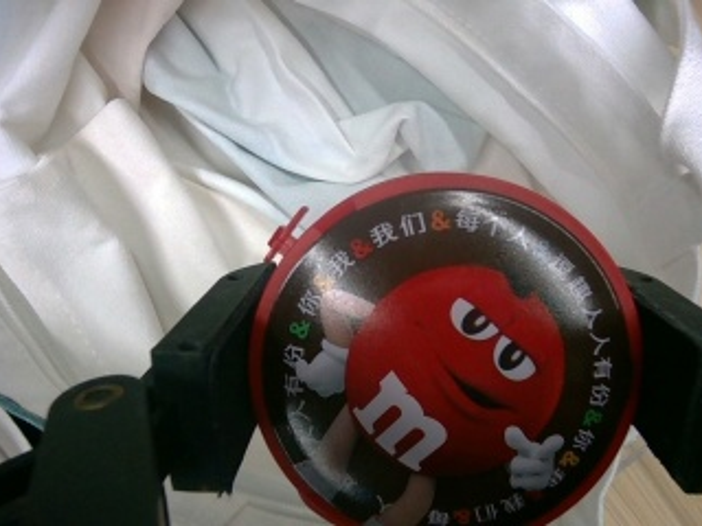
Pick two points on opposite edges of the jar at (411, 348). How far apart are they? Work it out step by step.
Physical size ≈ 5.7 cm
Opposite edges: (251, 348), (639, 348)
Size in the image = 639 - 251 = 388 px
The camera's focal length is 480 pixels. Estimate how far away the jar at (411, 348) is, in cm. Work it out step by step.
Depth = focal length * physical size / size in the image = 480 * 5.7 / 388 = 7.1 cm
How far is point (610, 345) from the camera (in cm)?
6.9
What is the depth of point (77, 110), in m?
0.202
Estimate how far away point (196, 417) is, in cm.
6.2
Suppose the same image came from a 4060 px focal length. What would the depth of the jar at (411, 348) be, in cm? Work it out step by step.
Depth = focal length * physical size / size in the image = 4060 * 5.7 / 388 = 59.6 cm
